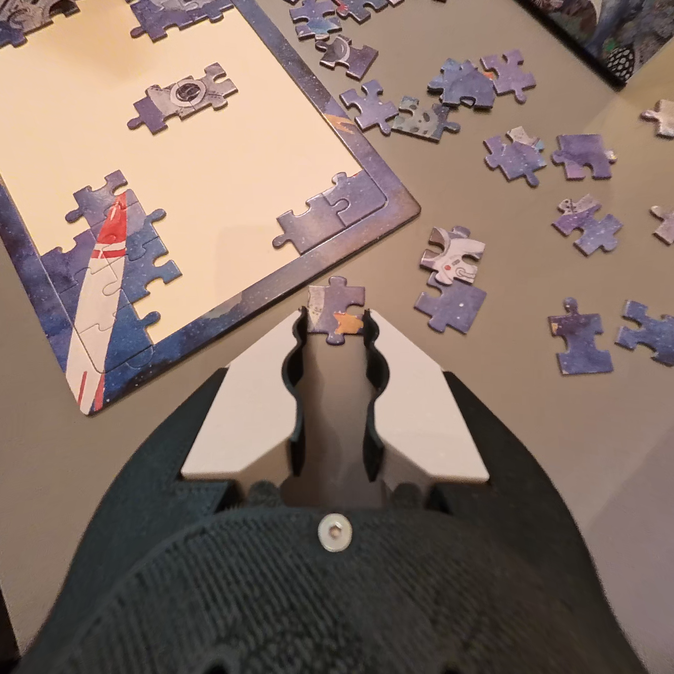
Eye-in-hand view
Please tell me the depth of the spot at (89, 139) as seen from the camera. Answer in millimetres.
about 179 mm
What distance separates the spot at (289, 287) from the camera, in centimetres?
about 15.8 cm
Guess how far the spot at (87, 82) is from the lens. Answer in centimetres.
about 18.8 cm
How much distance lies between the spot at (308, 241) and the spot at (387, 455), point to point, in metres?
about 0.130 m
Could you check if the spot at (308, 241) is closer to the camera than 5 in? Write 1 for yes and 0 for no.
0
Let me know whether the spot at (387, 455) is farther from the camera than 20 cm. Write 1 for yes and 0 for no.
0
